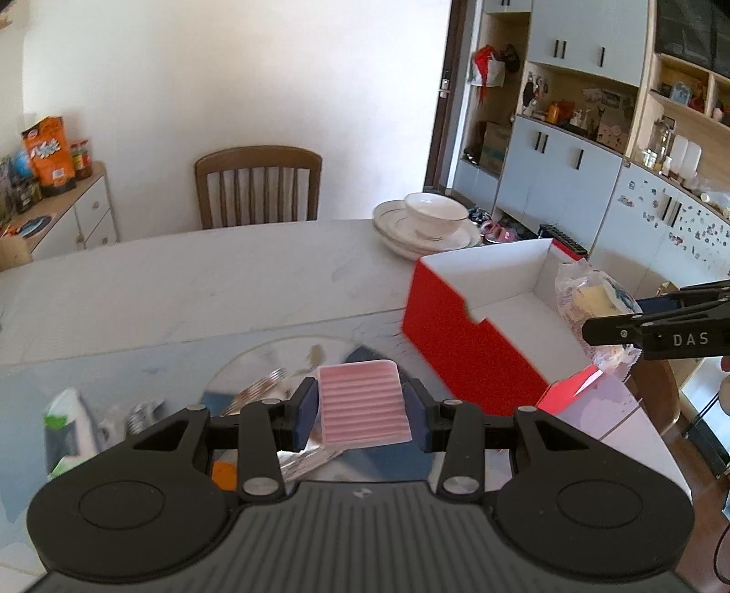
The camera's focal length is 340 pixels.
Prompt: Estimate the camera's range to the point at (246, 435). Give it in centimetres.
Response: It's roughly 8.0 cm from the lens.

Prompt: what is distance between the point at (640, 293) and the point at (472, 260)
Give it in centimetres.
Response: Somewhere around 179.7 cm.

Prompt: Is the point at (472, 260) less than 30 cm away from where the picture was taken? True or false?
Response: False

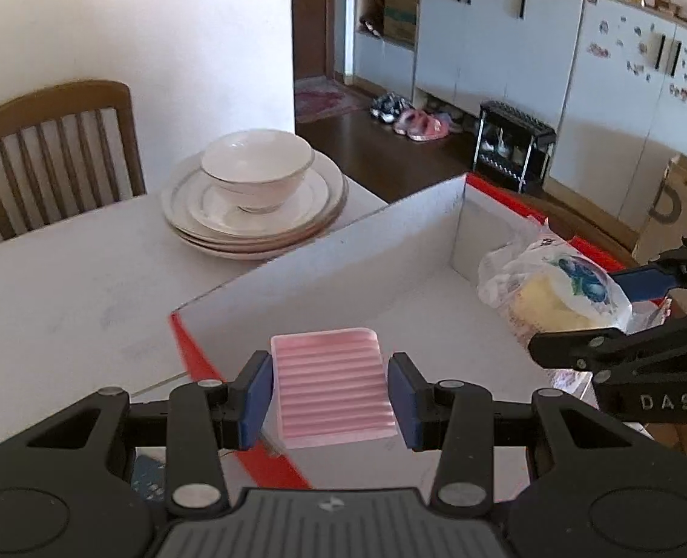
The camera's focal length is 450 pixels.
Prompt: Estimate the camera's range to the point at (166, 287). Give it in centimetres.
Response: It's roughly 42.2 cm from the lens.

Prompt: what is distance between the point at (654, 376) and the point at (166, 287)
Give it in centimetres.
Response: Somewhere around 40.9 cm.

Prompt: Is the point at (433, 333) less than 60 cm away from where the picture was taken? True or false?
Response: True

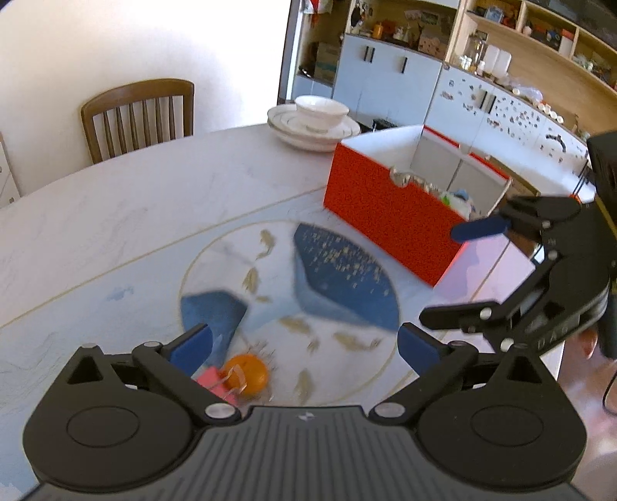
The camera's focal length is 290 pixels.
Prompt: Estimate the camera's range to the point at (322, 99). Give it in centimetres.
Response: It's roughly 57.0 cm from the lens.

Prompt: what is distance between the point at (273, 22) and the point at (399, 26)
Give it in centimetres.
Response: Somewhere around 166.7 cm.

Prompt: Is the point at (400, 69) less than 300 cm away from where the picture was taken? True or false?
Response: True

